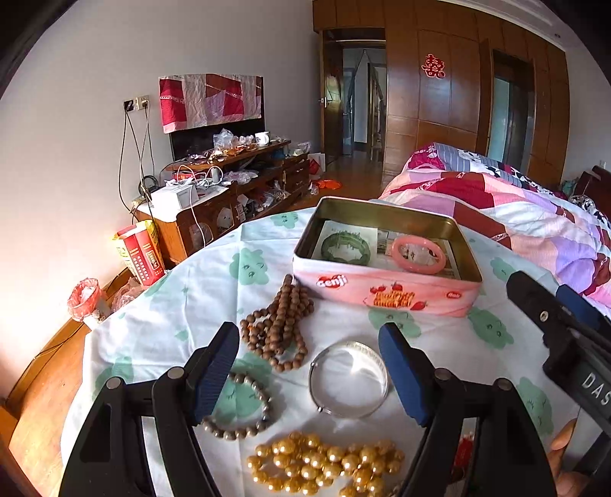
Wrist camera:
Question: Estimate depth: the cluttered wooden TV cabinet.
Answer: 48 in.

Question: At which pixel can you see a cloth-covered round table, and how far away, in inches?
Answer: (199, 302), 9 in

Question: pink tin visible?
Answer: Yes.

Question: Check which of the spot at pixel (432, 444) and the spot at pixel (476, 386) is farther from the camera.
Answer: The spot at pixel (476, 386).

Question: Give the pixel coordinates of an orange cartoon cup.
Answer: No orange cartoon cup visible.

